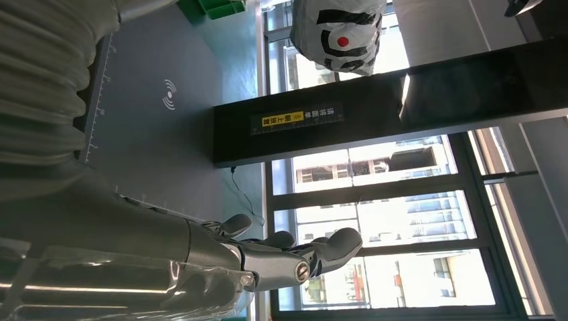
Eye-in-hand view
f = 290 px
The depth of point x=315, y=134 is 61.5 cm.
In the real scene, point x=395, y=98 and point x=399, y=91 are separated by 1.8 cm, point to point.
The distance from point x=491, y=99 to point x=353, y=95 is 25.2 cm.
